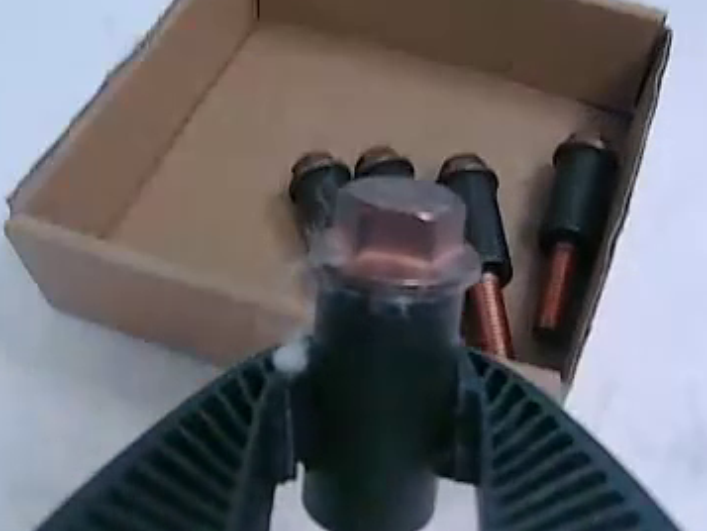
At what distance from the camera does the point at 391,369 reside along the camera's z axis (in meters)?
0.11

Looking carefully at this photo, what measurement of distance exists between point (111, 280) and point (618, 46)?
0.586 ft

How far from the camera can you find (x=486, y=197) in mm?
265

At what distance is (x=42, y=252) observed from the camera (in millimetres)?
239

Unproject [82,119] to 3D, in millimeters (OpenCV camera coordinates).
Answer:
(-78, -42, 262)

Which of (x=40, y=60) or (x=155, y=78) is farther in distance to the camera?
(x=40, y=60)

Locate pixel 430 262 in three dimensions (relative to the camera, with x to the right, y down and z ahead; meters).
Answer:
(0.009, 0.000, 0.106)

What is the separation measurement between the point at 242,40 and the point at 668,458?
0.691ft

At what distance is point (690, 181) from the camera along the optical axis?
0.29m

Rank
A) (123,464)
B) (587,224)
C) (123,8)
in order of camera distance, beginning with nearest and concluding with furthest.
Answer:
(123,464)
(587,224)
(123,8)

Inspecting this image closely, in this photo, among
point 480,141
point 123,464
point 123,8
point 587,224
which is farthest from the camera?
point 123,8

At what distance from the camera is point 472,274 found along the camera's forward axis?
110 mm

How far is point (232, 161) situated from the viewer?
30.2 centimetres

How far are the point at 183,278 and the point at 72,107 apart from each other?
0.13 m

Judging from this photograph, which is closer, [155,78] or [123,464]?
[123,464]

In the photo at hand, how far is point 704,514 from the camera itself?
0.23 m

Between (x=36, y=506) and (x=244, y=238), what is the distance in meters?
0.10

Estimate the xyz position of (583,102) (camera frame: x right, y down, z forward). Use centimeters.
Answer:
(8.2, -5.8, 31.1)

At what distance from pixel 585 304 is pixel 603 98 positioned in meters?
0.10

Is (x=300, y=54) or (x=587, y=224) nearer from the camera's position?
(x=587, y=224)

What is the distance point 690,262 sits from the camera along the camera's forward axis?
0.27 meters

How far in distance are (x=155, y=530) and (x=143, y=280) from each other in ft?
0.46

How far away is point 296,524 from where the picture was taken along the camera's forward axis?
0.23 metres
